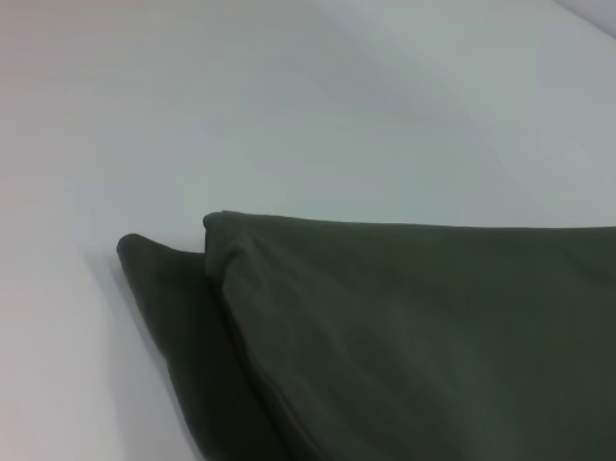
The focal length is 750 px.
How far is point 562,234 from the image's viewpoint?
1.601ft

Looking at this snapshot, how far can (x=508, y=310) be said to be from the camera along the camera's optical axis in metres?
0.388

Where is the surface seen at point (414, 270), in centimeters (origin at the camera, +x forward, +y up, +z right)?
(38.8, -2.1, 5.5)

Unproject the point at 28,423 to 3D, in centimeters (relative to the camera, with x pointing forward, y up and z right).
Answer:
(24.0, -6.2, -9.0)

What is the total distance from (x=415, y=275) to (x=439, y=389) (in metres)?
0.089

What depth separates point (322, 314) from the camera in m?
0.319

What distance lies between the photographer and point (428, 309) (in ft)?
1.191

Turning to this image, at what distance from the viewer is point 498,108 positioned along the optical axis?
68.2 cm

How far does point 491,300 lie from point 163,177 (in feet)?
0.599

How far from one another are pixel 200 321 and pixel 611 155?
0.497 m

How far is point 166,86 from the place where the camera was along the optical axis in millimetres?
485

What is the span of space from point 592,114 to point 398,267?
0.471 meters

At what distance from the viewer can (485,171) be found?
1.791 ft

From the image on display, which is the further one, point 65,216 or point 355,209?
point 355,209

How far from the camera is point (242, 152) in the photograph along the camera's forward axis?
1.455 feet

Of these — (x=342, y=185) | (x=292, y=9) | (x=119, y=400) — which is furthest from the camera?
(x=292, y=9)

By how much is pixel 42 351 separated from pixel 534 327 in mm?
240

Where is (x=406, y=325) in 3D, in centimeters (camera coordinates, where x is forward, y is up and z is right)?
(34.0, -4.3, 4.5)

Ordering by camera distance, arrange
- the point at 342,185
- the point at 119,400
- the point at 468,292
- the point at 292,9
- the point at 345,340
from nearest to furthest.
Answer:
the point at 119,400
the point at 345,340
the point at 468,292
the point at 342,185
the point at 292,9

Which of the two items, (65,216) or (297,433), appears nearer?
(297,433)

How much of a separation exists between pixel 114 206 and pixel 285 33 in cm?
35.2

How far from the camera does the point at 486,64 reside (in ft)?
2.611
